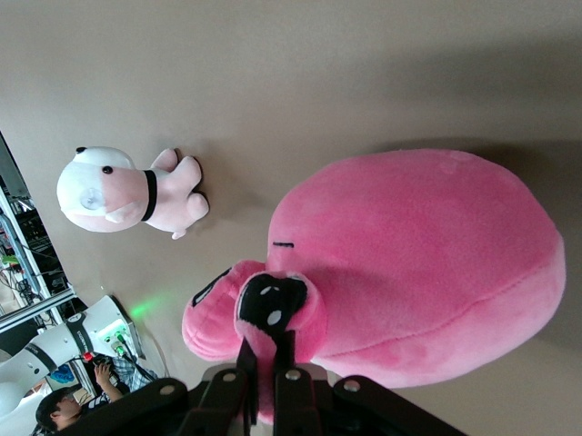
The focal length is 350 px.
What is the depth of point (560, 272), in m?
0.17
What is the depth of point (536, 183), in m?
0.24
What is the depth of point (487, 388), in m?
0.33
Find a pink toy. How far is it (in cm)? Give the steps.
Position in the image: (418, 255)
Endpoints: (183, 320), (558, 231)
Size in the image = √((558 - 183)² + (320 - 231)²) = 385 px
Actual size ≈ 19.1 cm
Distance = focal length · actual size / size in the image = 350 · 19.1 / 385 = 17.4 cm
